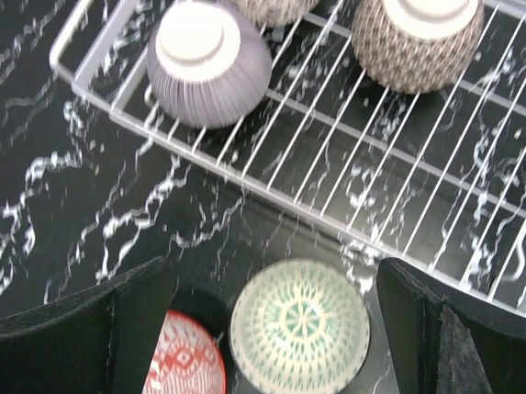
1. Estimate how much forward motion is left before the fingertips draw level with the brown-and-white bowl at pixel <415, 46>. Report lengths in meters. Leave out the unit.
0.204
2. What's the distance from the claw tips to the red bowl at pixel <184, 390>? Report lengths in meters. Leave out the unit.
0.252
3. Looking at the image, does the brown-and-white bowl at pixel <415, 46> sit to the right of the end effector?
Yes.
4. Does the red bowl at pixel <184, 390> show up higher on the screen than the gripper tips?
No.
